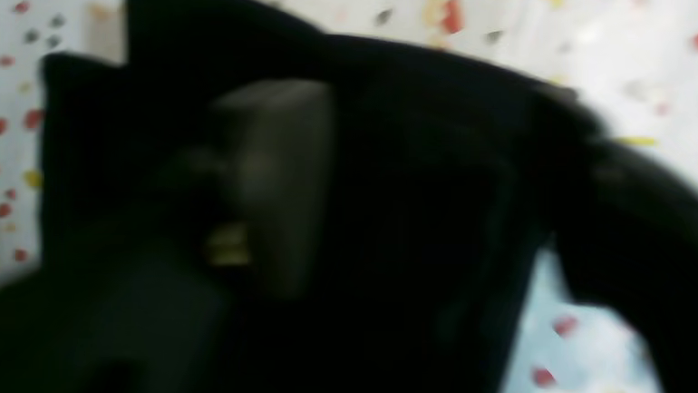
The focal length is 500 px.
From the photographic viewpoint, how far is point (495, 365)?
187mm

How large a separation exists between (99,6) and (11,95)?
0.076 m

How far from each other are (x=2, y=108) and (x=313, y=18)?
191mm

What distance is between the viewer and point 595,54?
0.178 meters

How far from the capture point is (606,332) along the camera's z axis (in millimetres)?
191

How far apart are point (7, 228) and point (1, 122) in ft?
0.194

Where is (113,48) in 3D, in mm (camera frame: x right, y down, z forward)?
(-115, -74, 263)

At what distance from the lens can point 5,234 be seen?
1.018ft

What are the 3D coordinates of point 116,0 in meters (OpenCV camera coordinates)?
(-0.113, -0.097, 0.258)

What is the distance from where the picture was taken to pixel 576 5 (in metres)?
0.178

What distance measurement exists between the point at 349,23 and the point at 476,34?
0.182 feet

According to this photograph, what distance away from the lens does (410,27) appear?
0.203 meters

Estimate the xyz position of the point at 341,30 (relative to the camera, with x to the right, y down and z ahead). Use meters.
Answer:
(-0.003, -0.072, 0.215)

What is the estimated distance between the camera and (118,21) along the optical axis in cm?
26.0

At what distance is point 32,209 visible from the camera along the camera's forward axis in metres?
0.300

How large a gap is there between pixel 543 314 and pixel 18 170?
0.284 metres

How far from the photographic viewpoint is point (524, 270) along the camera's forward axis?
0.170 m
